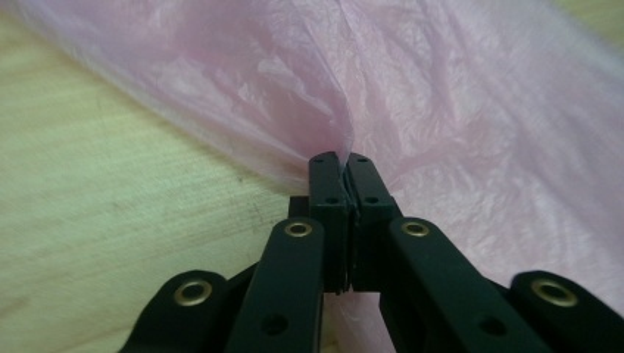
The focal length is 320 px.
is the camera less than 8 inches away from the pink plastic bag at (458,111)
yes

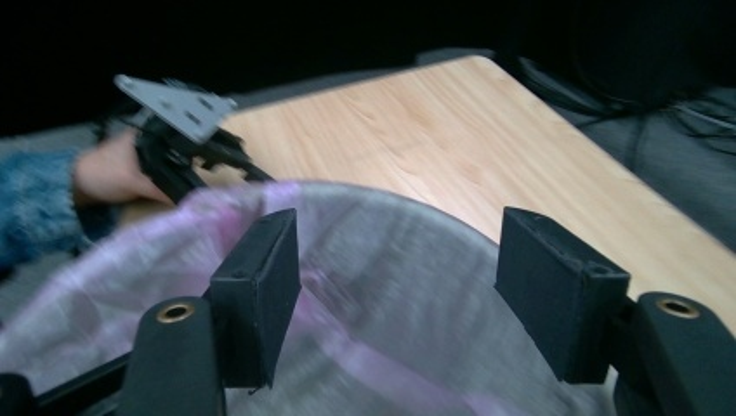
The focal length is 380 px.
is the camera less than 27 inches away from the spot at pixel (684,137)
no

